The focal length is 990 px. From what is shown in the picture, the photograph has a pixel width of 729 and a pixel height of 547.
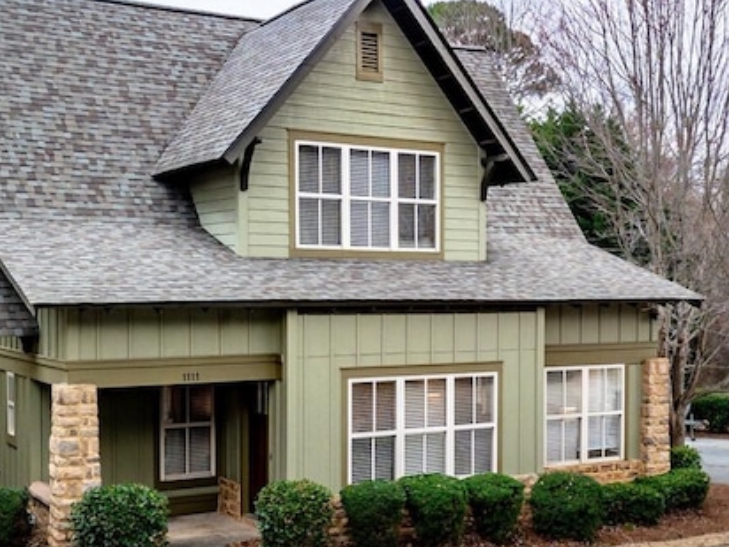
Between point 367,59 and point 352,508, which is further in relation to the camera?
point 367,59

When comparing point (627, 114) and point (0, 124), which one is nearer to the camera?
point (0, 124)

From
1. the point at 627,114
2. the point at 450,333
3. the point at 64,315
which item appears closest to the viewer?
the point at 64,315

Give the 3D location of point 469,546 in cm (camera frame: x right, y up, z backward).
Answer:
(140, -362, -1313)

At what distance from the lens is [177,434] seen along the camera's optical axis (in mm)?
14613

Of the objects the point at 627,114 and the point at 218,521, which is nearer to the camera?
the point at 218,521

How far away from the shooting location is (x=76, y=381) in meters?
11.7

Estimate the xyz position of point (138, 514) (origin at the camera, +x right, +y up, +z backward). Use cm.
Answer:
(-253, -271, -1133)

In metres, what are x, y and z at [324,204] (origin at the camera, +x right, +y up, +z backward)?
(-0.57, 1.00, -14.37)

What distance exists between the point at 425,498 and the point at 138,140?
23.7 ft

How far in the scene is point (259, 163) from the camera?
14.0 metres

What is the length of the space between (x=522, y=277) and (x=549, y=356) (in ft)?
4.27

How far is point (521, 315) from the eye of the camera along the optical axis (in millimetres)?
14397

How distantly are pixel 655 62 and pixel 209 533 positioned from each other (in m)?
11.8

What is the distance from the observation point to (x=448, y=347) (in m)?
13.9

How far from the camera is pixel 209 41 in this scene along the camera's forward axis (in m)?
17.7

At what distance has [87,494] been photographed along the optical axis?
1145cm

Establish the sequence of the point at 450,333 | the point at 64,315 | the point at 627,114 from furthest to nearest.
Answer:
the point at 627,114, the point at 450,333, the point at 64,315

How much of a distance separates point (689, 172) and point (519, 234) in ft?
13.2

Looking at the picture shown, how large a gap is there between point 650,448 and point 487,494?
4083mm

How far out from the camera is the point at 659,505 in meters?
14.6

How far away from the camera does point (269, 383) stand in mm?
13286

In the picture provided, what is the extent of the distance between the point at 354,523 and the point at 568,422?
4695 mm
